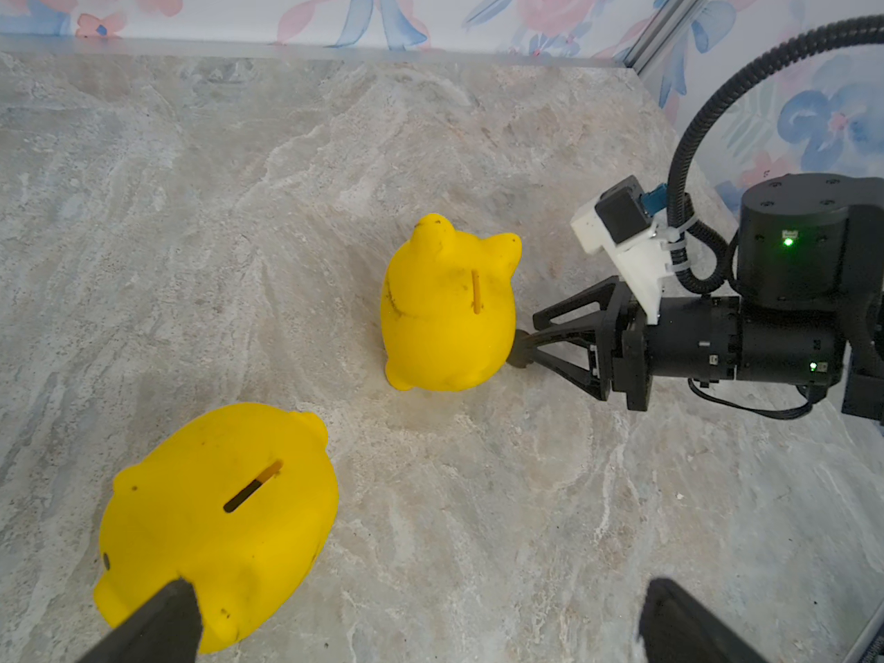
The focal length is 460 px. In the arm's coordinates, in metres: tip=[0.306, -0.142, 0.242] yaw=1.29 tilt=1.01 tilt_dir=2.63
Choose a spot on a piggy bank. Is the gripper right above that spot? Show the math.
Piggy bank: pixel (449, 306)
Spot straight below the gripper: (294, 602)
Error right in the picture ≈ 0.067 m
Error up in the picture ≈ 0.157 m
Picture right, in the arm's axes = (cos(yaw), sin(yaw)) = (cos(1.29), sin(1.29)) = (0.277, 0.961)
Picture up, in the arm's axes = (-sin(yaw), cos(yaw)) = (-0.961, 0.277)
Move = error right × picture right + error up × picture up = 0.067 × (0.277, 0.961) + 0.157 × (-0.961, 0.277) = (-0.132, 0.108) m
New position = tip + move = (0.306, -0.142) + (-0.132, 0.108) = (0.174, -0.034) m
Length of the move = √((-0.132)² + 0.108²) = 0.171 m
Lined up (within 0.02 m)? 0.171 ≥ 0.02, so no
